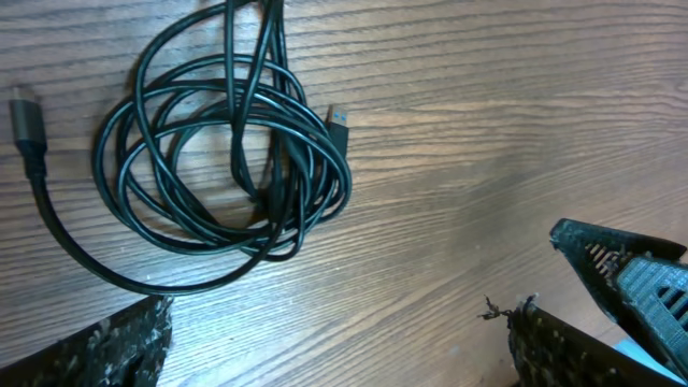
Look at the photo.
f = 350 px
To touch the small plug near (25,108), the robot must shift its gripper 0.143 m to the left, 0.039 m up and 0.085 m forward.
